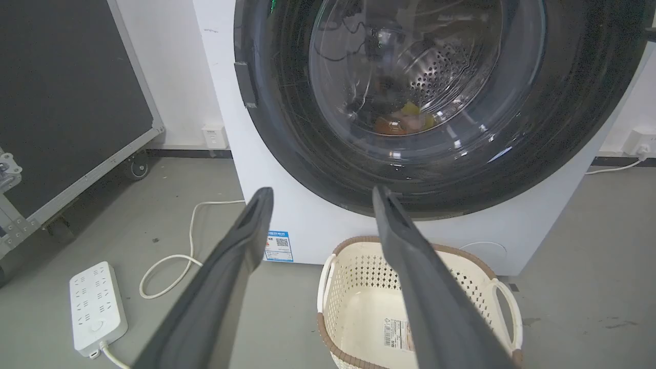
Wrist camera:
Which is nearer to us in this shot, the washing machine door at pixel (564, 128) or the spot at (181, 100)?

the washing machine door at pixel (564, 128)

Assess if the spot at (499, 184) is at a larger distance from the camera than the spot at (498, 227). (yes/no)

no

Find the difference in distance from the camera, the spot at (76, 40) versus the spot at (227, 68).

about 33.4 cm

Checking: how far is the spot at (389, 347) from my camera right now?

about 48.1 cm

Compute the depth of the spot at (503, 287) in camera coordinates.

about 40.0 cm

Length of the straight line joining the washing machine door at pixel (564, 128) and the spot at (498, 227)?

about 23.0 cm

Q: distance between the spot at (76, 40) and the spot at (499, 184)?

about 114.8 cm

